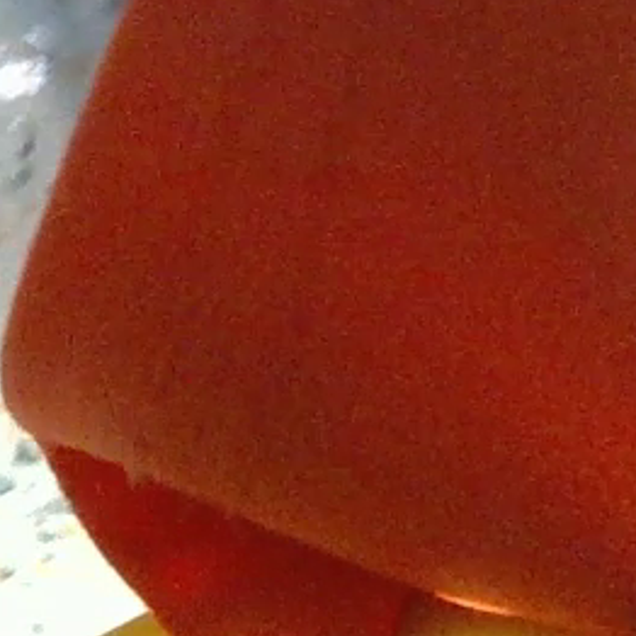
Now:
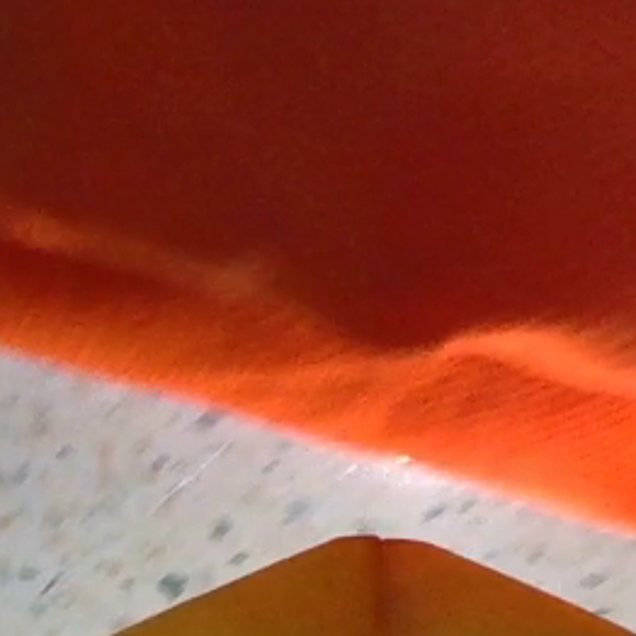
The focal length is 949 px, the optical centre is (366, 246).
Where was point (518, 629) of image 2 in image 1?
on the gripper
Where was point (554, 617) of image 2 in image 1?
on the gripper
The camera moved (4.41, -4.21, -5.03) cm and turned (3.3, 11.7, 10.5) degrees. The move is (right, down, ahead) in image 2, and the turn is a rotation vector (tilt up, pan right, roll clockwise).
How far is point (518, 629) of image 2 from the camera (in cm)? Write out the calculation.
In image 1: it moves with the camera, so can't triangulate
Depth by eye ≈ 7.2 cm
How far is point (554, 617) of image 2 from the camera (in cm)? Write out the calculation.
In image 1: it moves with the camera, so can't triangulate
Depth by eye ≈ 7.4 cm
